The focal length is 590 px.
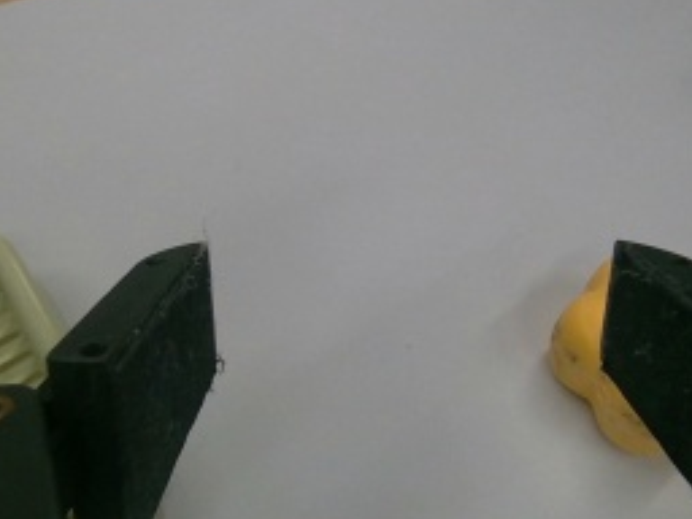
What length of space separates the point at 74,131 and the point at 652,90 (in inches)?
11.58

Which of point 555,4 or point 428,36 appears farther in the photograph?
point 555,4

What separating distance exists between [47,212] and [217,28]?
15.1 centimetres

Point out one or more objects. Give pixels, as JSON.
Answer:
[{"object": "toy", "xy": [587, 355]}]

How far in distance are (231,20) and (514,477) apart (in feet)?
0.93

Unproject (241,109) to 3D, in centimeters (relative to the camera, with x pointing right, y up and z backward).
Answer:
(-5.1, 7.4, -28.6)

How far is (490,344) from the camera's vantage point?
21.1 cm

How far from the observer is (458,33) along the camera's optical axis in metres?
0.33

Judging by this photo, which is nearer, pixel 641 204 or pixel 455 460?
pixel 455 460

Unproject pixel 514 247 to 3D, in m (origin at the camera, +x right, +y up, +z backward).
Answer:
(0.069, 0.005, -0.239)

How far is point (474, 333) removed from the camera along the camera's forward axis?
0.21 metres

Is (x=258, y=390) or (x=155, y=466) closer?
(x=155, y=466)

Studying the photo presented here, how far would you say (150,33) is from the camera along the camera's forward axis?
324 mm

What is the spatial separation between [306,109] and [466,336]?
5.56 inches

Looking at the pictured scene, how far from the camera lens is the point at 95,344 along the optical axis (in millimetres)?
69

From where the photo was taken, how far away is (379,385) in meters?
0.20

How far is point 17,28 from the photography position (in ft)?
1.06

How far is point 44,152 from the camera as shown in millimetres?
263
